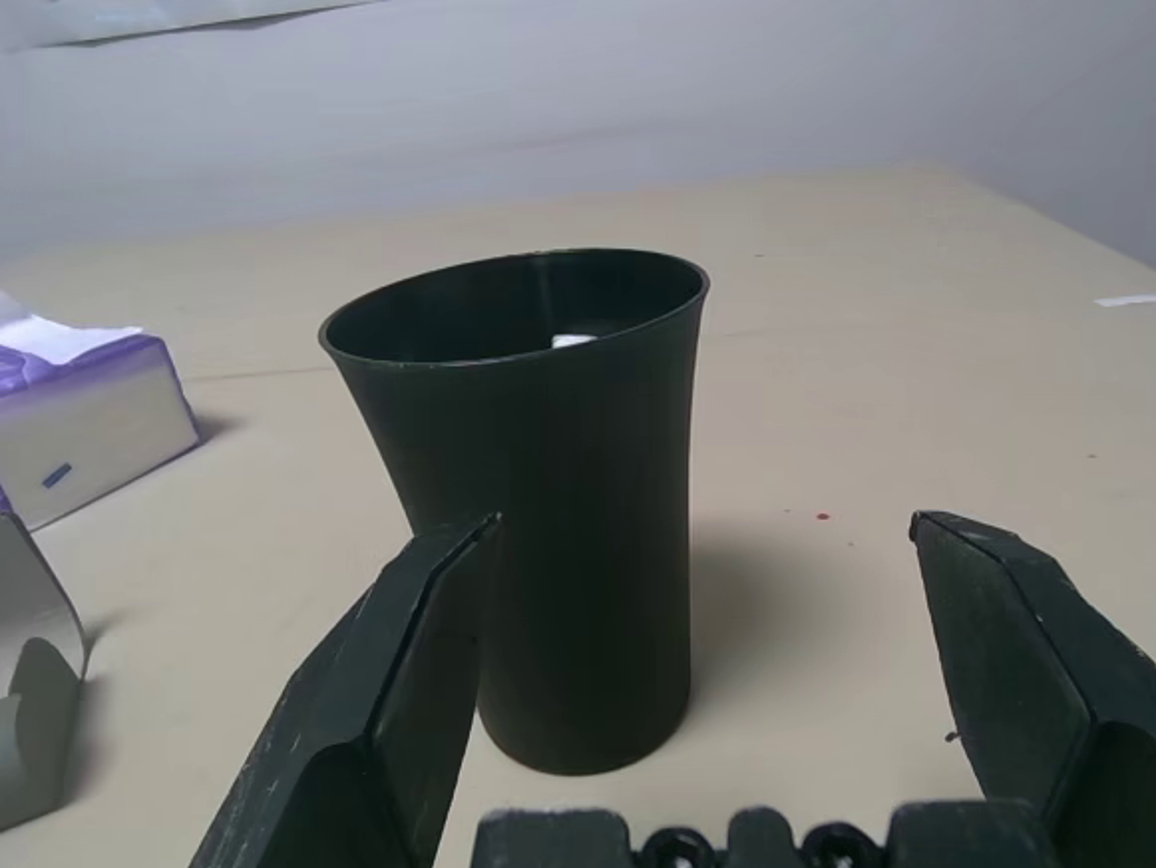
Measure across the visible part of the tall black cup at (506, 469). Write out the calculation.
Physical size ≈ 12.8 cm
Edges: (494, 740), (516, 257)
Size in pixels = √((516 - 494)² + (740 - 257)²) = 484 px
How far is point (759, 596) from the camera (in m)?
0.258
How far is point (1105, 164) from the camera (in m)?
1.046
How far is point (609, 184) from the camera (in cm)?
111.0
